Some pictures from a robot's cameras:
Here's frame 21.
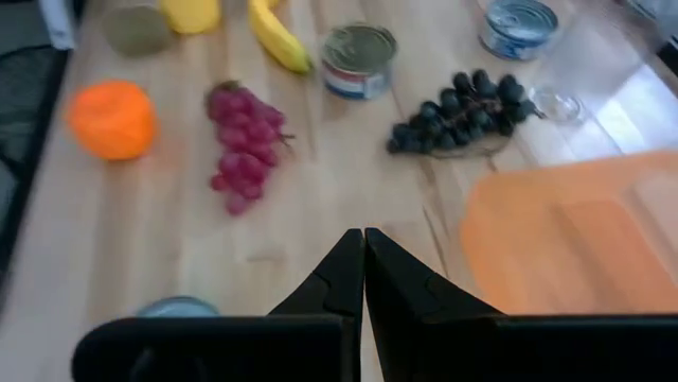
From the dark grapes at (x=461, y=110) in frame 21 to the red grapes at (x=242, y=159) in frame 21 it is 8.6 in.
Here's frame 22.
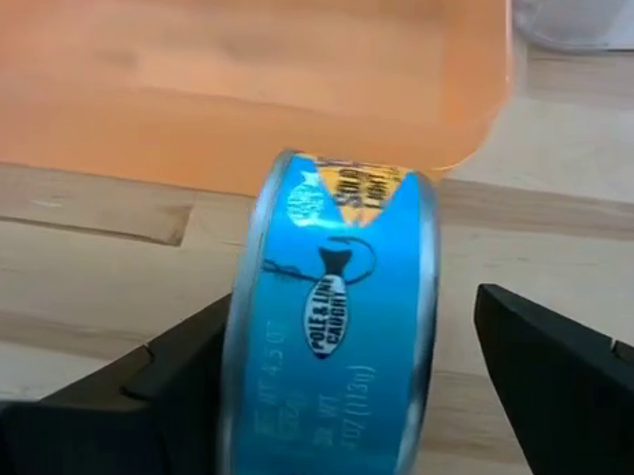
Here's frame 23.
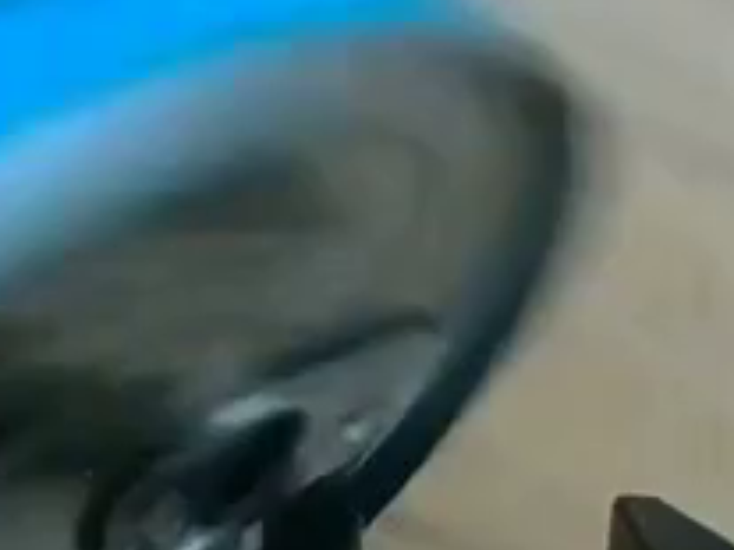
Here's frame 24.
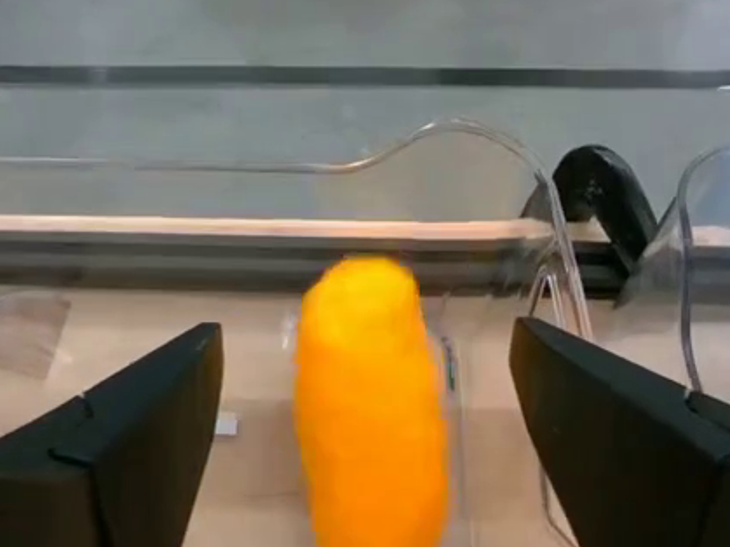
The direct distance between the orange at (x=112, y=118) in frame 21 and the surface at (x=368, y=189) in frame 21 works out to 9.4 in.
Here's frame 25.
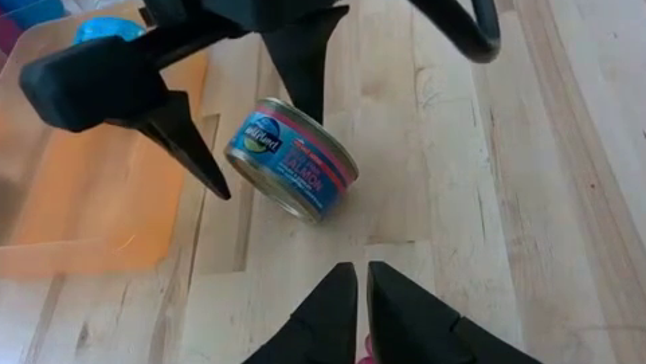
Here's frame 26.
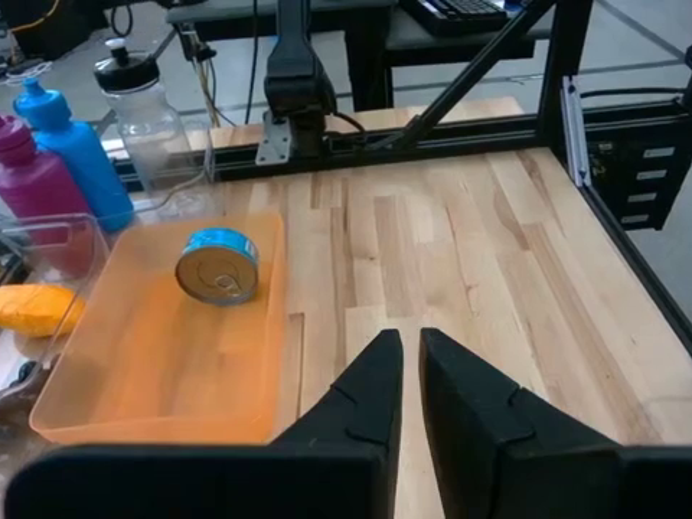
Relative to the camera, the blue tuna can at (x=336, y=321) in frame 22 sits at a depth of 3.0 in.
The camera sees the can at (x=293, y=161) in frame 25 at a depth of 10.2 in.
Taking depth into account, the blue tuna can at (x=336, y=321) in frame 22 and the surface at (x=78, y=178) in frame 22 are 5.9 in apart.
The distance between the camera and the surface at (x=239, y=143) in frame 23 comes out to 4.4 in.
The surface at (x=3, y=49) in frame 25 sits 18.9 in from the camera.
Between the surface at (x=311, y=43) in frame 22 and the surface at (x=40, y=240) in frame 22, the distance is 5.5 in.
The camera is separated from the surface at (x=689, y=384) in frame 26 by 15.3 in.
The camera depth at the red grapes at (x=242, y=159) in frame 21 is 11.7 in.
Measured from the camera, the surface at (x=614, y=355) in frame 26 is 16.6 in away.
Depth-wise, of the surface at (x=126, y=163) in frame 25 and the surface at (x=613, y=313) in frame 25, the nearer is the surface at (x=613, y=313) in frame 25.
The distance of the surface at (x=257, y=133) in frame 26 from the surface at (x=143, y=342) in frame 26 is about 17.1 in.
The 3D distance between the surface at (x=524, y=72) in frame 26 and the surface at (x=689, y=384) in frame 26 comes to 92.6 in.
